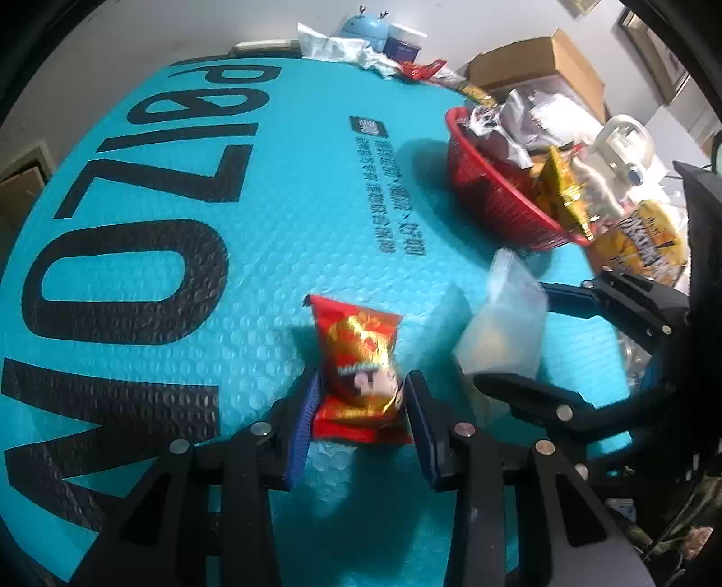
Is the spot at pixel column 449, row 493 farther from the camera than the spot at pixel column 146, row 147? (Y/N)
N
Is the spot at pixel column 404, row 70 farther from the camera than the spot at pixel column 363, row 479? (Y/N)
Y
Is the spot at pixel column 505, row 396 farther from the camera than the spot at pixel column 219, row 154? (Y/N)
N
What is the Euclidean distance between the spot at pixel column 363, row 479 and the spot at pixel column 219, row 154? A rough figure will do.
237 mm
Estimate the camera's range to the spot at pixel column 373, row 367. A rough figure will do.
102 mm
